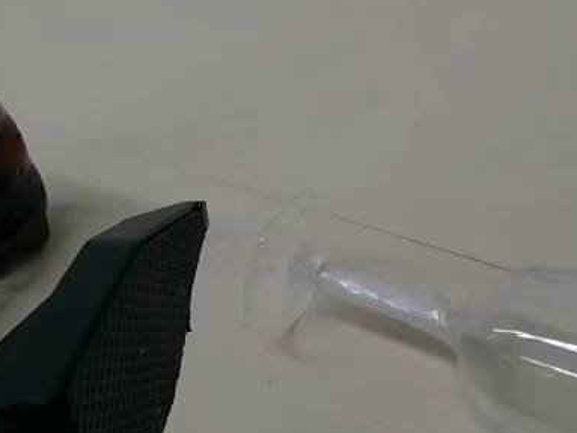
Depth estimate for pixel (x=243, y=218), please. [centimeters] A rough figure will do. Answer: It's 35cm away.
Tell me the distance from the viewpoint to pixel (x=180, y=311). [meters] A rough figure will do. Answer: 0.09m.
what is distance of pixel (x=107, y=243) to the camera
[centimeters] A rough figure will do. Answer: Roughly 8cm.
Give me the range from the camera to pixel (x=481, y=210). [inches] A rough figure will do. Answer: Looks like 13in.
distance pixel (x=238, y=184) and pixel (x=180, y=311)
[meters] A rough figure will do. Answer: Straight line: 0.28m.
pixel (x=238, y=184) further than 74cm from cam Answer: no
